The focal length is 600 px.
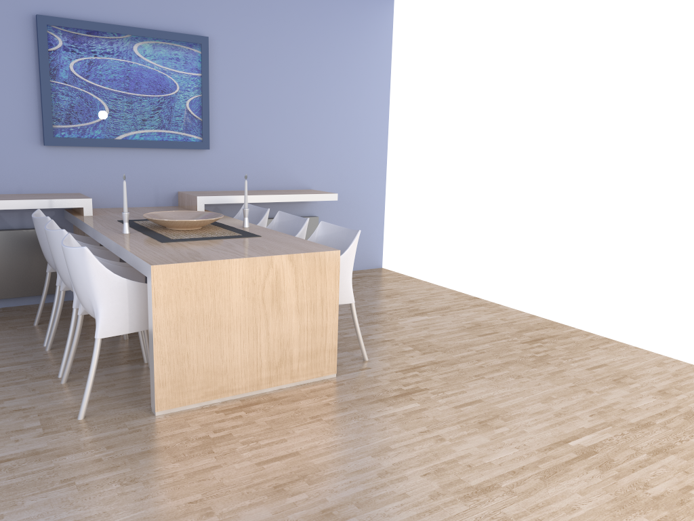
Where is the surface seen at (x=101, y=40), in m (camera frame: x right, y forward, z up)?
(-1.82, 4.46, 1.63)

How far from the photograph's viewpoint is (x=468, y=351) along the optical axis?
3844 mm

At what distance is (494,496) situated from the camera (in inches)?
88.6

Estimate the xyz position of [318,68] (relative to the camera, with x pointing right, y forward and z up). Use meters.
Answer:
(-0.27, 5.56, 1.78)

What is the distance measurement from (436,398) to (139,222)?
227 centimetres

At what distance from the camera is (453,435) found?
8.92 feet

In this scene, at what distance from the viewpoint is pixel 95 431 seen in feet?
8.67

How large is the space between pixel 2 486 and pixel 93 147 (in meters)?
3.02

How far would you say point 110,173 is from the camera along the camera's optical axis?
472cm

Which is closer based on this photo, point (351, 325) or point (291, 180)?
point (351, 325)

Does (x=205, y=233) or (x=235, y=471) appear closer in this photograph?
(x=235, y=471)

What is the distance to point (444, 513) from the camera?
2.13 m

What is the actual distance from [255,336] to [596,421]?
172 centimetres

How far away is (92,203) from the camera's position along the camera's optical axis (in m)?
4.69

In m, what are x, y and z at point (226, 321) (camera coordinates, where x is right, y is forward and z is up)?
(-0.59, 2.92, -0.30)

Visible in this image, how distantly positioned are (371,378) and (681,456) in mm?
1526

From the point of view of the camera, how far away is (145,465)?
238 cm

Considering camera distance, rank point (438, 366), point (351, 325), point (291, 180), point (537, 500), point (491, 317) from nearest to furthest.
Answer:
point (537, 500), point (438, 366), point (351, 325), point (491, 317), point (291, 180)

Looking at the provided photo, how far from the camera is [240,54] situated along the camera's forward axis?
513 centimetres

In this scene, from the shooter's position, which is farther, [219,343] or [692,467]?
[219,343]

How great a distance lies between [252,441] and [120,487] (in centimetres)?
57

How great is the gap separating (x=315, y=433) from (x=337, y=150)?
11.9ft

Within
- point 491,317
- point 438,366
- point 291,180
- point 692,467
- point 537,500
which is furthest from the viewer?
point 291,180
